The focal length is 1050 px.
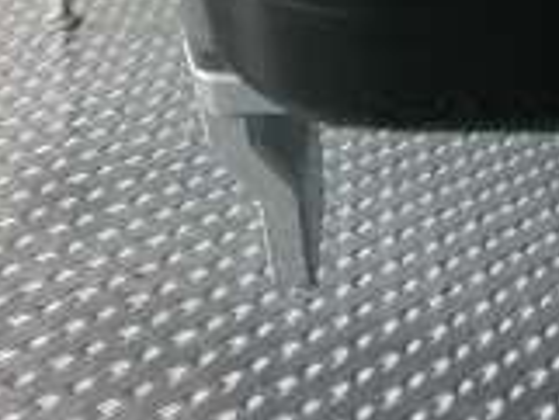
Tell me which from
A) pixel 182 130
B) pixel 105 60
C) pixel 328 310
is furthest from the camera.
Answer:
pixel 105 60

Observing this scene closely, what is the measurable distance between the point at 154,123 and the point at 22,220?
103mm

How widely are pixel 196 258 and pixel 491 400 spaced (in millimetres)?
139

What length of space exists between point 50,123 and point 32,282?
124 millimetres

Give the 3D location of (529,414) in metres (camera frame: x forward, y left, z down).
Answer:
(0.392, -0.094, 0.078)

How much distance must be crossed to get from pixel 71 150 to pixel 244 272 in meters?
0.117

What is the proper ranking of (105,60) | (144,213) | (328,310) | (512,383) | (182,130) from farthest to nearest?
(105,60), (182,130), (144,213), (328,310), (512,383)

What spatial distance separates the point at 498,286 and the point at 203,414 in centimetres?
14.9

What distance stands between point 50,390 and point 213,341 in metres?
0.062

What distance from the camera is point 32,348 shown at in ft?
1.315

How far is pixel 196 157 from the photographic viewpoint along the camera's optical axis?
520mm

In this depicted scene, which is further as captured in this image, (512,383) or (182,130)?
(182,130)

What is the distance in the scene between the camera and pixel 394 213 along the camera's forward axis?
499 mm

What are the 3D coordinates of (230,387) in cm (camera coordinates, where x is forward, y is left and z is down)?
(39.6, 1.8, 6.5)

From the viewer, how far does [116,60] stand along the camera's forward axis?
0.592 m

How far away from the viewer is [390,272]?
45.9cm

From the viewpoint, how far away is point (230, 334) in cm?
41.5

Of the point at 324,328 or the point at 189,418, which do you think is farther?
the point at 324,328

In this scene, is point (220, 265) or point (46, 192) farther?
point (46, 192)

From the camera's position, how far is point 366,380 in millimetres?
402

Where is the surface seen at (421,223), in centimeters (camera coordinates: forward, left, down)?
(49.4, -6.7, 0.7)

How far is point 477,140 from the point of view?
563 millimetres

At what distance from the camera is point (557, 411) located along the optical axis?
39.4cm
